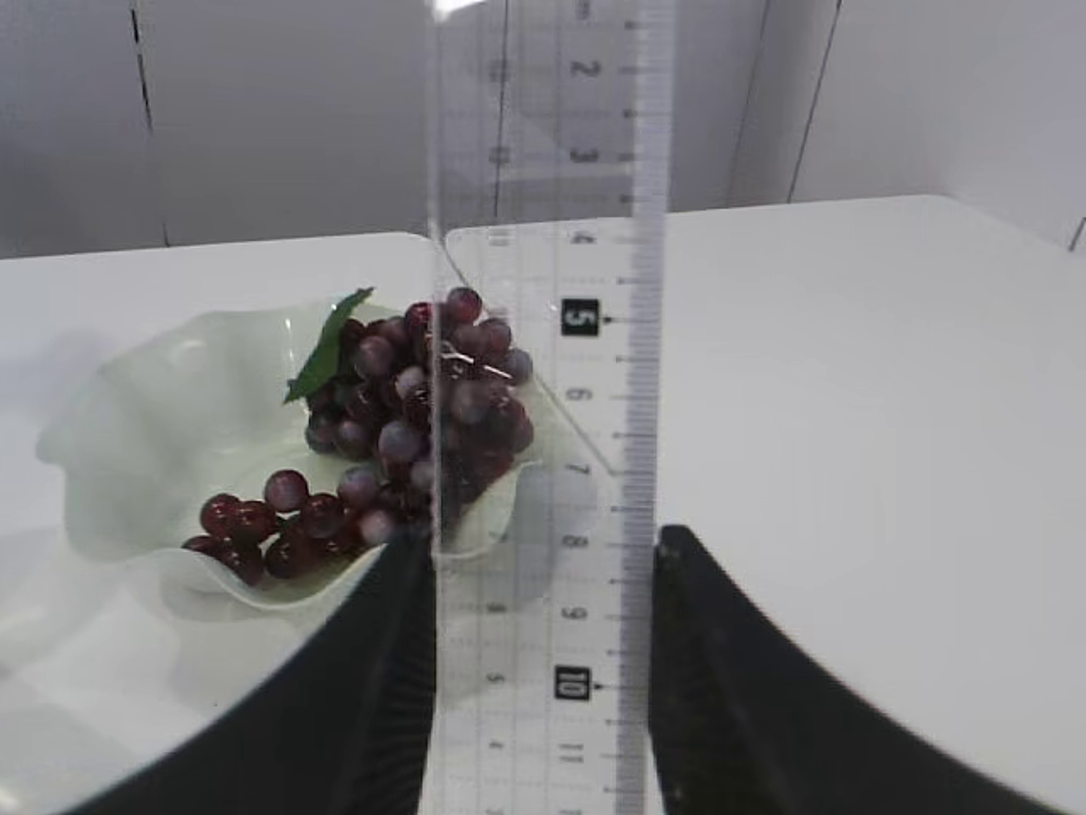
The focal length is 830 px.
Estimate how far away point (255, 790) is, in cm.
6.2
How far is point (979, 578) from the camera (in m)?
0.413
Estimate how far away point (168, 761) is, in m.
0.067
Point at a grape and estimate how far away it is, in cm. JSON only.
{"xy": [284, 488], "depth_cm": 35.7}
